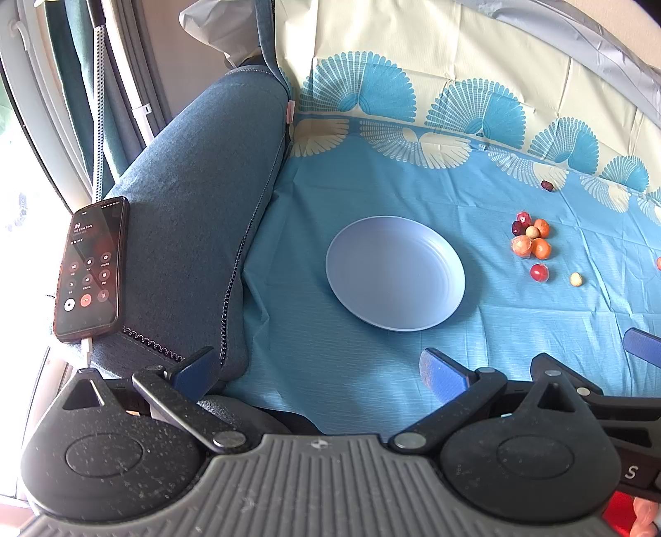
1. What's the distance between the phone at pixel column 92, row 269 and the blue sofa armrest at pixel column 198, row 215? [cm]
My estimate is 14.0 cm.
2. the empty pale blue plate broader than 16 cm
yep
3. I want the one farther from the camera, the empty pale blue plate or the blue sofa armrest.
I think the empty pale blue plate.
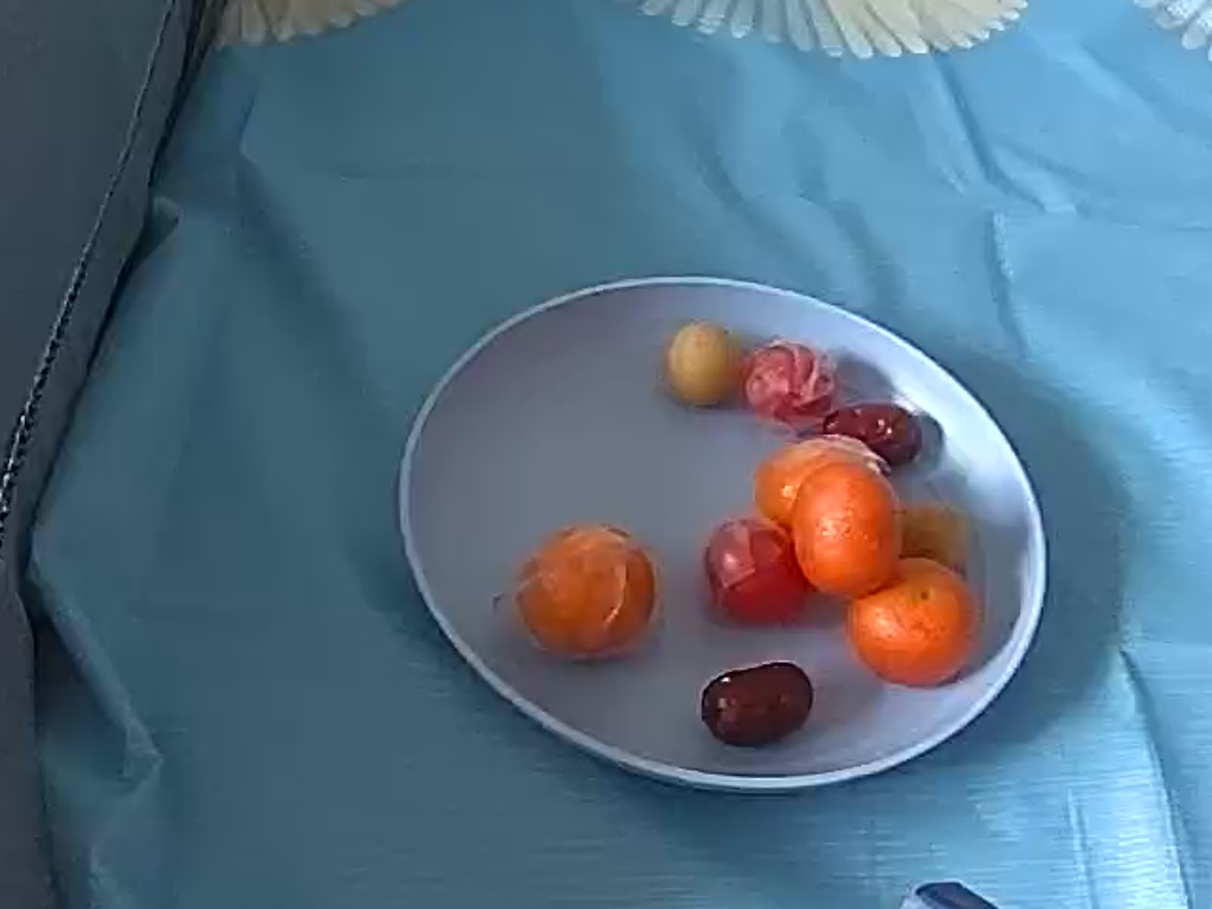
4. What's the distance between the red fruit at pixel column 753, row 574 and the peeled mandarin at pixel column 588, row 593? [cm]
My estimate is 5.2 cm.
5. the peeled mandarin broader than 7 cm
nope
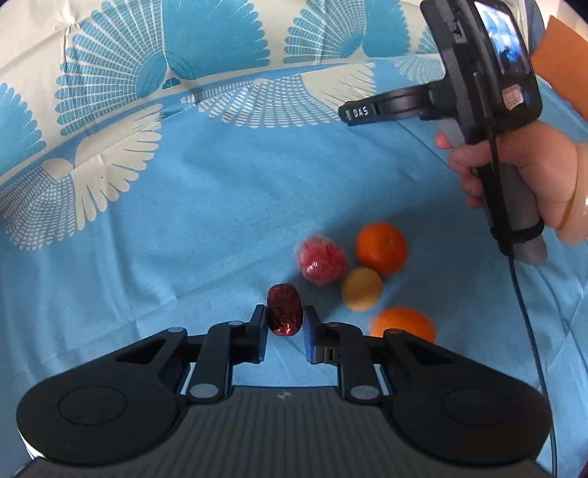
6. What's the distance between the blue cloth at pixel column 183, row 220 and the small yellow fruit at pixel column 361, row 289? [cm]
My estimate is 14.5 cm.
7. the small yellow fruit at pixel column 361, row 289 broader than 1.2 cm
yep
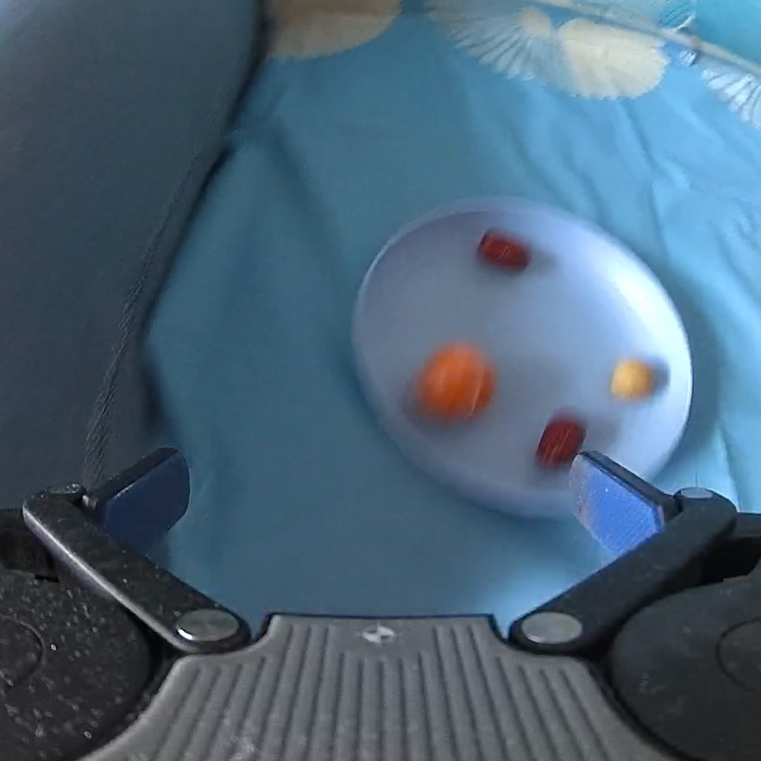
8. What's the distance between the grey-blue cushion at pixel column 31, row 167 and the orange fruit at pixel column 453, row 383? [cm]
My estimate is 22.2 cm.
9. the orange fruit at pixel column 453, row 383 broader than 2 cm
yep
